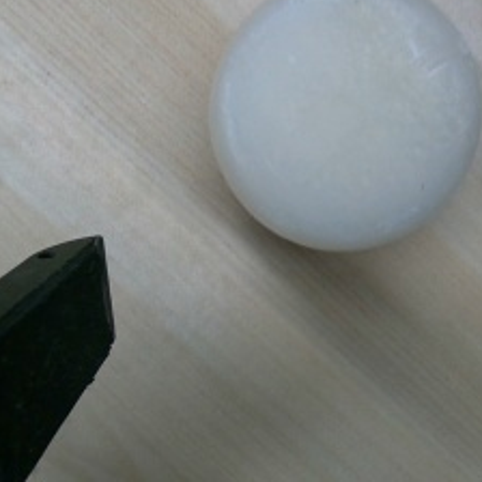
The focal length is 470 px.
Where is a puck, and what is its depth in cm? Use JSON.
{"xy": [345, 110], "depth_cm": 10.4}
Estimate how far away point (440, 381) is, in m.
0.156
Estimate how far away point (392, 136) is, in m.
0.105
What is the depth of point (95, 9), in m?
0.135
